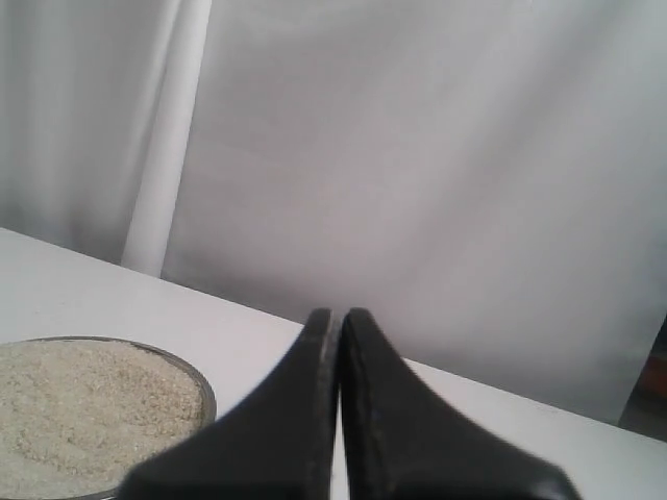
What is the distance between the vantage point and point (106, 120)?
0.891 m

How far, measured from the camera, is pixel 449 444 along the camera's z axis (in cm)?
6.4

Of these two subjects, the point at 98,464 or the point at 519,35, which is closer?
the point at 98,464

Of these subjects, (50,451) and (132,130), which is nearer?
(50,451)

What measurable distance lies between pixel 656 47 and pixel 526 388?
1.713ft

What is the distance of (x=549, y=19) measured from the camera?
71.7 centimetres

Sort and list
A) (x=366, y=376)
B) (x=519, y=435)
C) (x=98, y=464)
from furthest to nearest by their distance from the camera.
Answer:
(x=519, y=435) → (x=98, y=464) → (x=366, y=376)

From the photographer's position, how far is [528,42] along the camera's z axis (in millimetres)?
729

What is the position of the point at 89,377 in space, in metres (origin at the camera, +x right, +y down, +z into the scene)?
(-0.229, 0.139, 0.488)

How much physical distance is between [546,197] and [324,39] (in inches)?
16.19

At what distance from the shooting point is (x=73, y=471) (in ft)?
1.264

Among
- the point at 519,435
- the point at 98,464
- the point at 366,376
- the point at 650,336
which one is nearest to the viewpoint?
the point at 366,376

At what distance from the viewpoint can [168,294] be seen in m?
0.783

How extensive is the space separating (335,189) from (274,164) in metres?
0.111

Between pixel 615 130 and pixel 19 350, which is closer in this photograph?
pixel 19 350

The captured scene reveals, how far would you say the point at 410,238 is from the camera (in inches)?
32.51

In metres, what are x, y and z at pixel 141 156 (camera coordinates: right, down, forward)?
(-0.329, -0.126, 0.888)

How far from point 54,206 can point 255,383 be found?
604 mm

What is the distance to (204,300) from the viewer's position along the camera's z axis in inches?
31.12

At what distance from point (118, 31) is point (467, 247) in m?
0.662

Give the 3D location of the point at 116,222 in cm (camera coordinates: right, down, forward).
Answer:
(-39.0, -1.4, 93.3)

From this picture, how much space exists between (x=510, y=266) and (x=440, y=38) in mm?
356

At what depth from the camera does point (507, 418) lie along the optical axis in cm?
63.6
